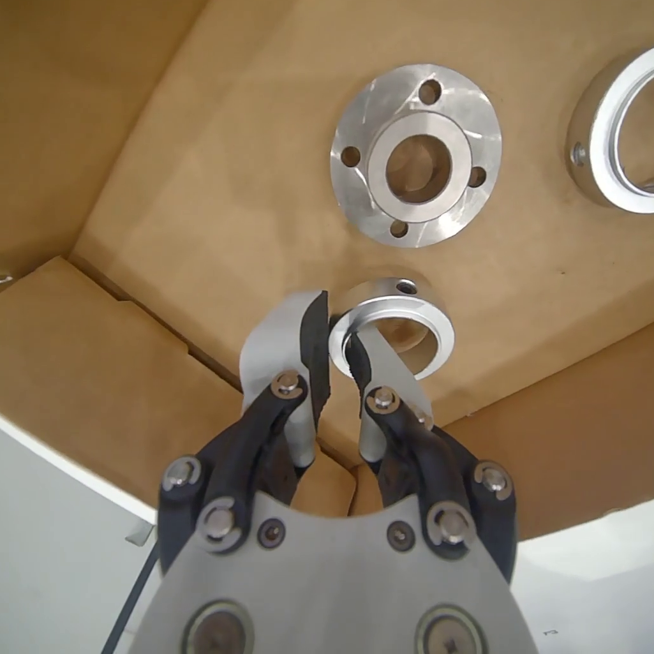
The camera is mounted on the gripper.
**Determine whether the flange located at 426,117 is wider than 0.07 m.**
no

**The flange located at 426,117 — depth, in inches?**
3.2 in

